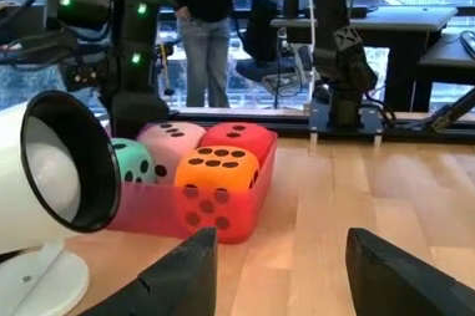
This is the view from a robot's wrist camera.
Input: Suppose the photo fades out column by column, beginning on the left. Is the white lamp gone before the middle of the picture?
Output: yes
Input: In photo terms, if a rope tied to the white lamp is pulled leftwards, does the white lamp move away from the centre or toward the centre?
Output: away from the centre
